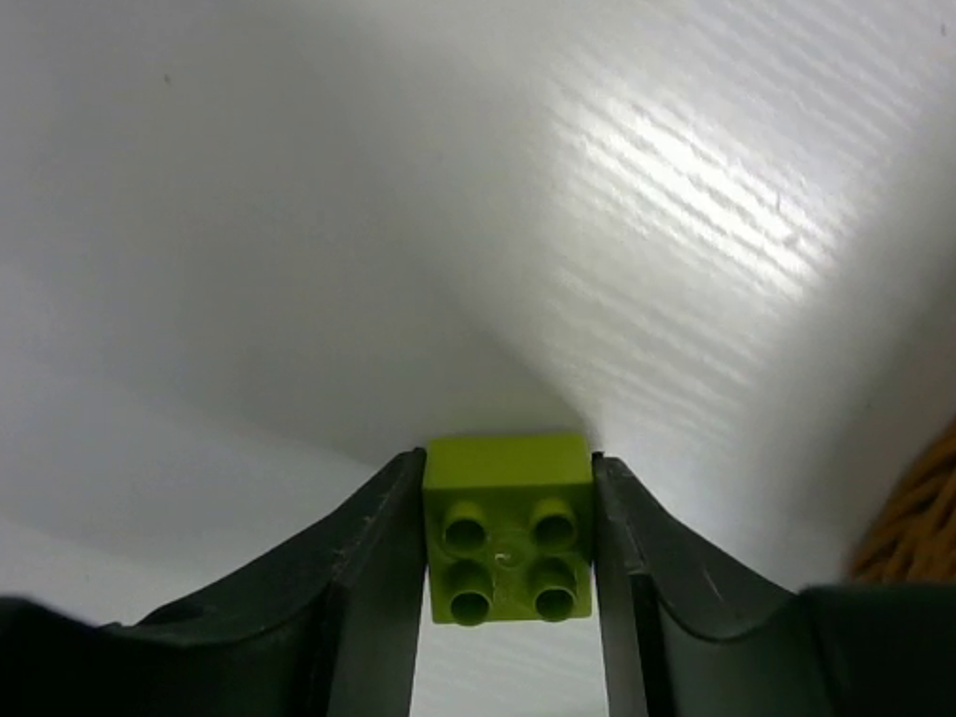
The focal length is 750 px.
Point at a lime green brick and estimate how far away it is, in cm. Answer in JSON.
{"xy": [505, 499], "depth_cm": 13.4}
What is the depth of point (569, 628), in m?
0.178
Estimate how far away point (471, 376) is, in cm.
14.7
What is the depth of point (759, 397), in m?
0.156
